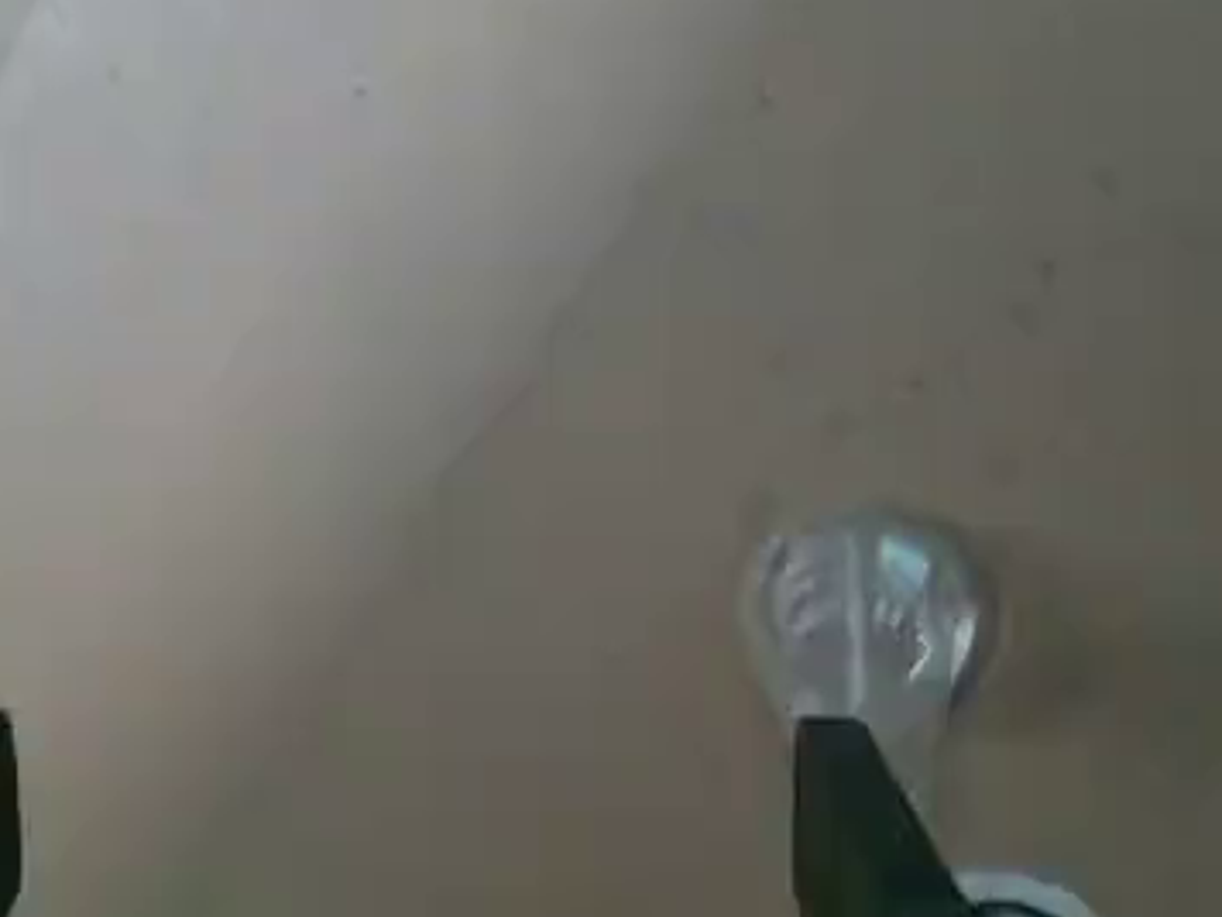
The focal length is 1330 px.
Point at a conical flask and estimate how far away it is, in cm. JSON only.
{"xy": [873, 623], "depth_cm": 50.8}
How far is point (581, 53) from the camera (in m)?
0.50
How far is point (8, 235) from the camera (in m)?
0.58
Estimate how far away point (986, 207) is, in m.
0.47
